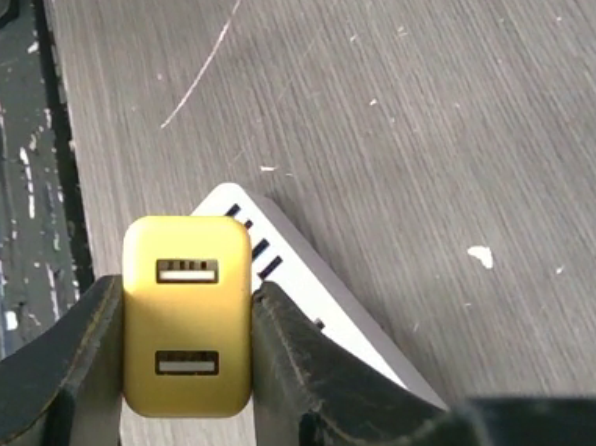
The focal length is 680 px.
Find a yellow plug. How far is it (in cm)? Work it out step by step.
Position in the image: (186, 251)
Opposite edges: (185, 216), (188, 416)
Size in pixels = sqrt((188 - 185)^2 + (416 - 216)^2) = 200 px
Physical size ≈ 3.9 cm
Distance from the camera = focal length * physical size / size in pixels = 680 * 3.9 / 200 = 13.3 cm
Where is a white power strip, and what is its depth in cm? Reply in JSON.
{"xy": [288, 265], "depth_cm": 27.0}
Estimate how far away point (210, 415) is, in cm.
13.4
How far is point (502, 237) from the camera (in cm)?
25.6
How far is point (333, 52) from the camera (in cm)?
31.6
